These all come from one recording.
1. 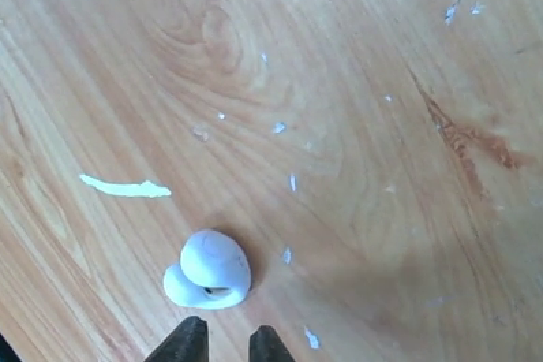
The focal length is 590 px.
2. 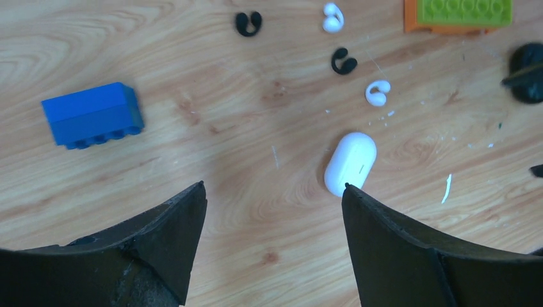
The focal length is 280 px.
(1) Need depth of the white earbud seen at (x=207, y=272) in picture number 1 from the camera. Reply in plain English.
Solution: Somewhere near 16 centimeters.
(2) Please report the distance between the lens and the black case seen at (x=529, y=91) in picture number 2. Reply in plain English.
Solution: Maybe 29 centimeters.
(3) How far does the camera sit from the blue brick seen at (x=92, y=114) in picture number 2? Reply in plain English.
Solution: Somewhere near 23 centimeters.
